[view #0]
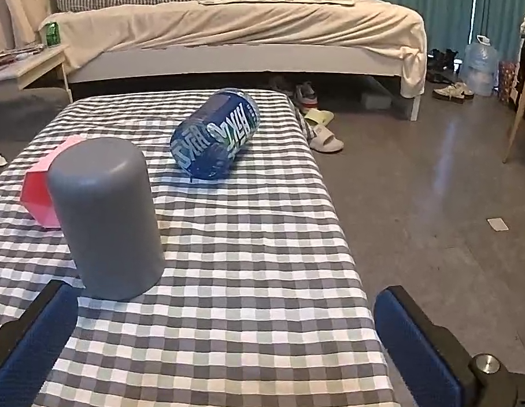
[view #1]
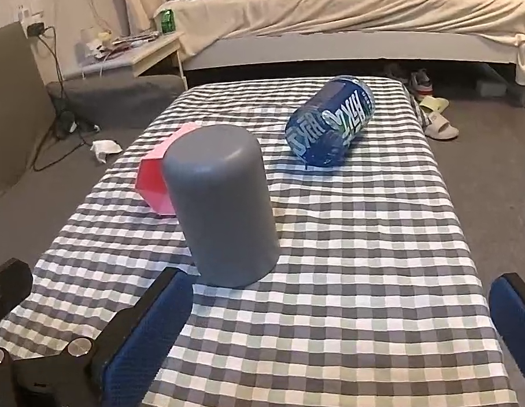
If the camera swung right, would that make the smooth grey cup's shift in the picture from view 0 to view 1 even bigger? no
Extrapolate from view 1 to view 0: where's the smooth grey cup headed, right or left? left
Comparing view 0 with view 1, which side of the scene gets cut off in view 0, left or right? left
